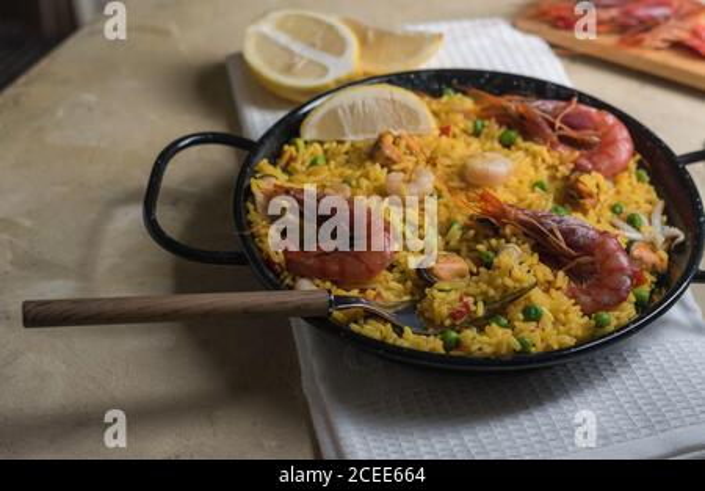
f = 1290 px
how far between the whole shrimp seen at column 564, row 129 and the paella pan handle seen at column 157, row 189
0.210 metres
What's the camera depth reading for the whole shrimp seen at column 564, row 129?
0.660 metres
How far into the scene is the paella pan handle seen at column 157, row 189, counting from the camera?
0.606 metres
